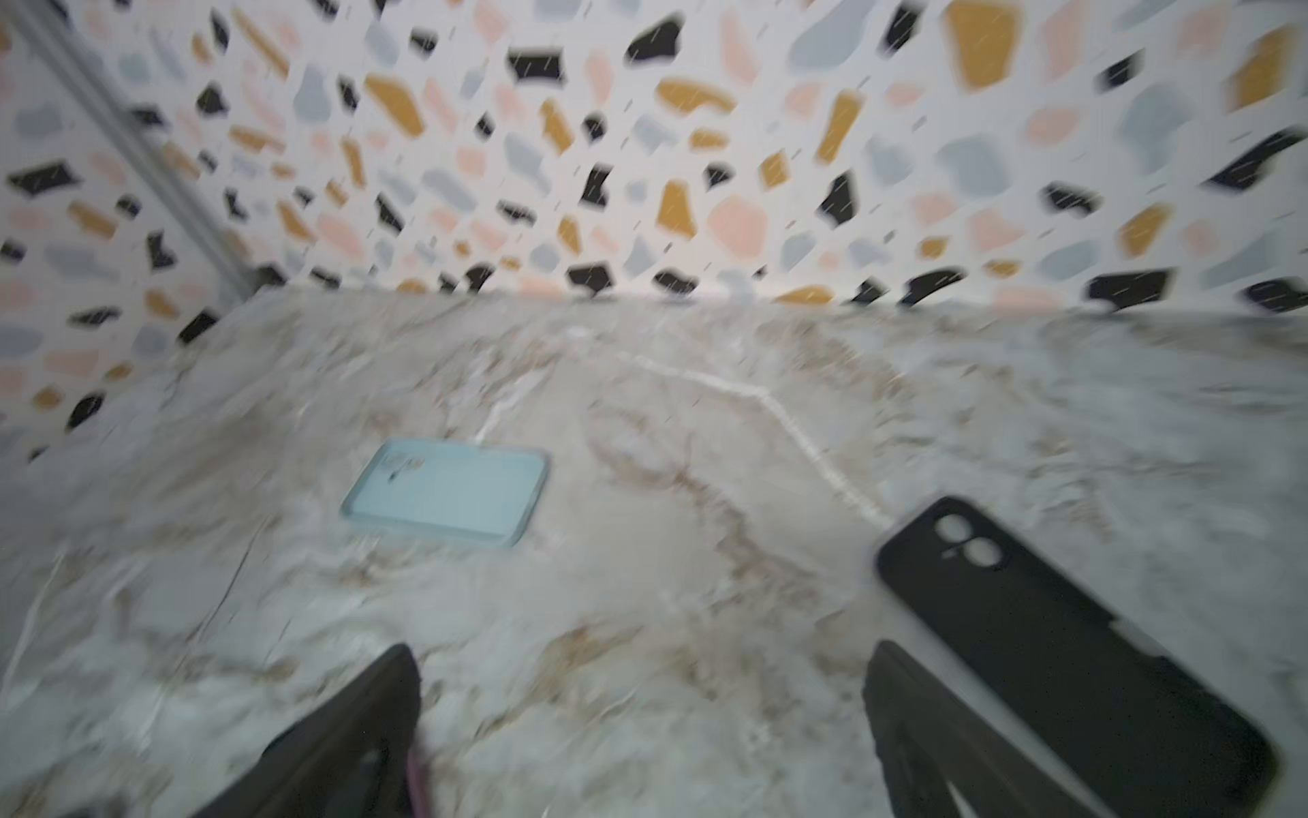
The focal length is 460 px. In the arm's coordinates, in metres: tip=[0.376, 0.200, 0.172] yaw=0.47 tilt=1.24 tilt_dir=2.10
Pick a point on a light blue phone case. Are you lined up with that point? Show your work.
Light blue phone case: at (456, 492)
Where the gripper would land if lowered straight down: (700, 786)
Gap right in the image ≈ -0.170 m
Gap up in the image ≈ 0.171 m
Image right, in the arm's axes = (cos(yaw), sin(yaw)) = (cos(0.47), sin(0.47)) = (0.892, 0.453)
Image up, in the arm's axes = (-sin(yaw), cos(yaw)) = (-0.453, 0.892)
Move = gap right × image right + gap up × image up = -0.170 × (0.892, 0.453) + 0.171 × (-0.453, 0.892) = (-0.229, 0.076) m
New position = tip + move = (0.376, 0.200) + (-0.229, 0.076) = (0.147, 0.276) m
Length of the move = √((-0.229)² + 0.076²) = 0.241 m
Lined up (within 0.02 m)? 0.241 ≥ 0.02, so no
